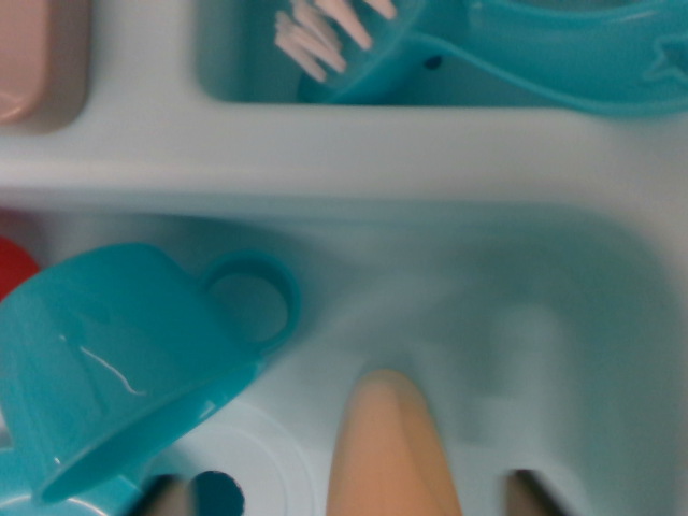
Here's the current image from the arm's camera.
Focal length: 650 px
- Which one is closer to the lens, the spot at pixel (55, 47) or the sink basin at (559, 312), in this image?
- The spot at pixel (55, 47) is nearer.
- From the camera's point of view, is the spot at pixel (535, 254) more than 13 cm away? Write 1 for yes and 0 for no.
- 1
